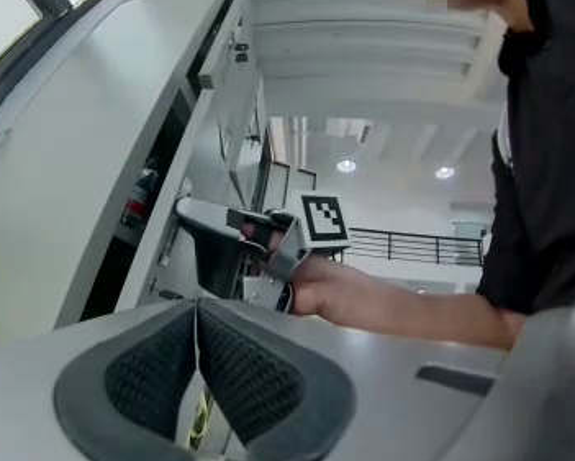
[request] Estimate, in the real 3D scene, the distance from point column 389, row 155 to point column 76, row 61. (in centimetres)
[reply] Roughly 640.8 centimetres.
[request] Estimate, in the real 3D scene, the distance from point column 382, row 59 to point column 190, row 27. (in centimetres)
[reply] Roughly 198.0 centimetres.
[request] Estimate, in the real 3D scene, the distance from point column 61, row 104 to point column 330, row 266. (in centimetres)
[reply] Roughly 51.3 centimetres.
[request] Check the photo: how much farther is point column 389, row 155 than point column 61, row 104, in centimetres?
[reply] Depth difference is 560.9 centimetres.
